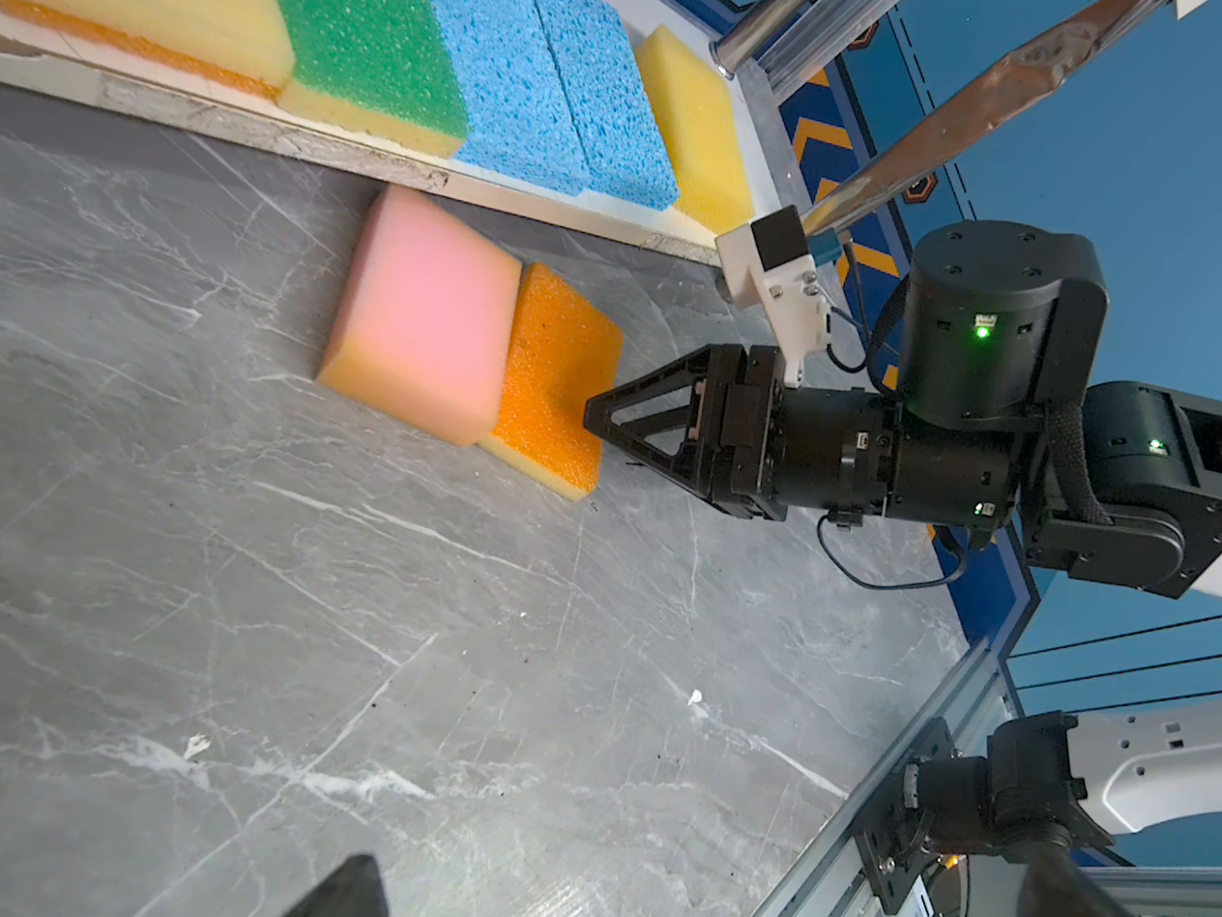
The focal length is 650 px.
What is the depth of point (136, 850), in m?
0.201
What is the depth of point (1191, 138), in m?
0.631
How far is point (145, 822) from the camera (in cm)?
20.4
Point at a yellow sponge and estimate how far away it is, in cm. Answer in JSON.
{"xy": [686, 91], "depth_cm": 41.9}
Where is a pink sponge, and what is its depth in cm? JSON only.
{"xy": [416, 353], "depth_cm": 28.8}
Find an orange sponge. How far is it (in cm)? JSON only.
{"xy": [565, 341], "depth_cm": 37.3}
